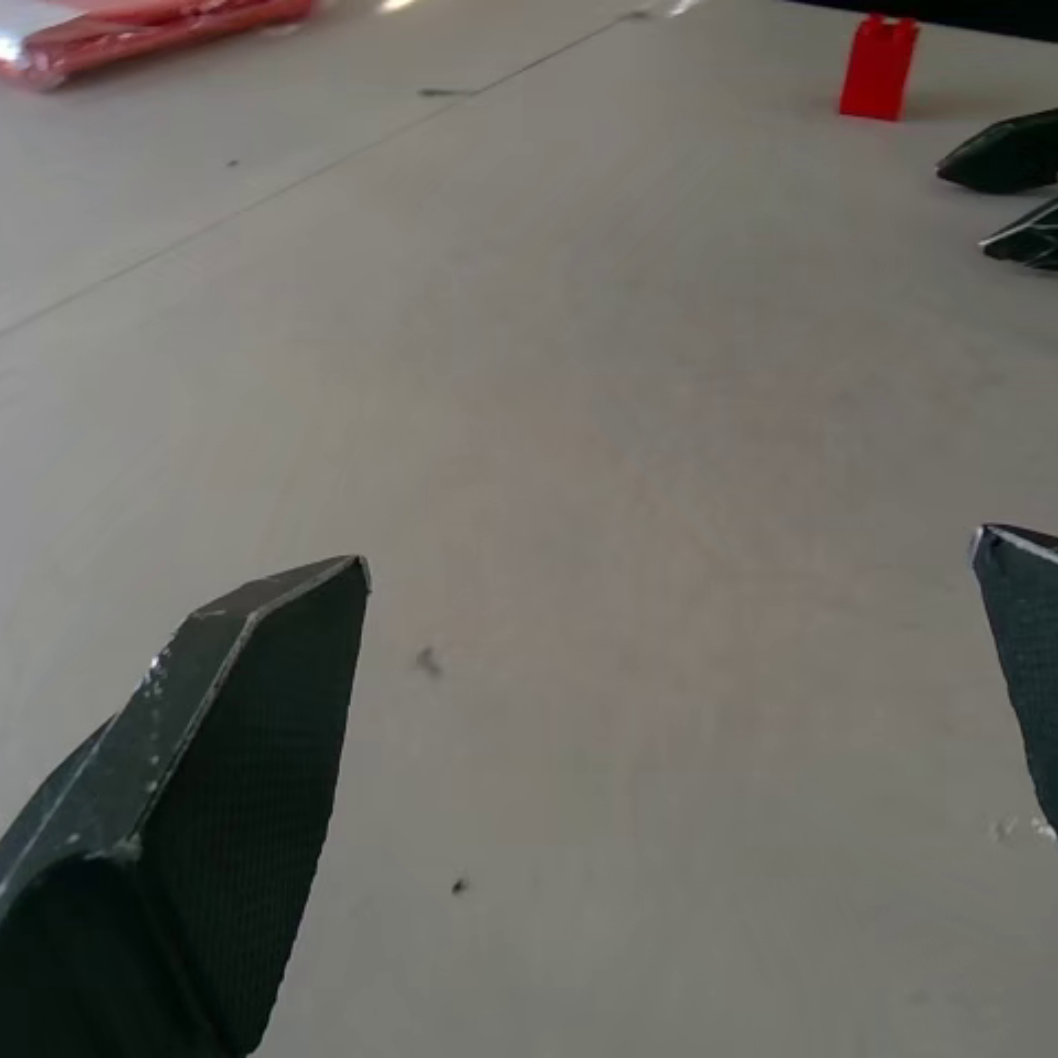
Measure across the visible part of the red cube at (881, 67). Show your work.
Actual span ≈ 3.1 cm
Edges: (846, 61), (909, 73)
Span in pixels = √((909 − 846)² + (73 − 61)²) = 64 px
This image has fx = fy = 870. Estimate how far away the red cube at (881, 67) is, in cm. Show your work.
Distance from the camera = focal length × actual span / span in pixels = 870 × 3.1 / 64 = 42.1 cm
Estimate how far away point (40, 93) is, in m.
0.411
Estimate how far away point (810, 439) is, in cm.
24.1
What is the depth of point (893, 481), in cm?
22.8
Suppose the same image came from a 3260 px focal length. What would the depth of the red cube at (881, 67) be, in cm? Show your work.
Distance from the camera = focal length × actual span / span in pixels = 3260 × 3.1 / 64 = 157.9 cm
